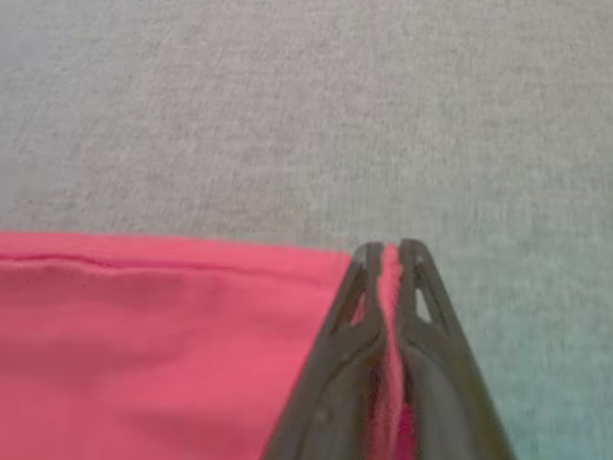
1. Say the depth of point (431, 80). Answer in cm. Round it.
18 cm or so.
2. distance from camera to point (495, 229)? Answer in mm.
149 mm, roughly.
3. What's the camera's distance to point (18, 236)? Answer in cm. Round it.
Depth: 18 cm.
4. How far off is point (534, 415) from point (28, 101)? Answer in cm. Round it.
21 cm or so.
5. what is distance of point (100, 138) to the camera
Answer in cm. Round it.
It's roughly 19 cm from the lens.
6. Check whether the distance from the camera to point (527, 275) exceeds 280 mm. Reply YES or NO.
NO
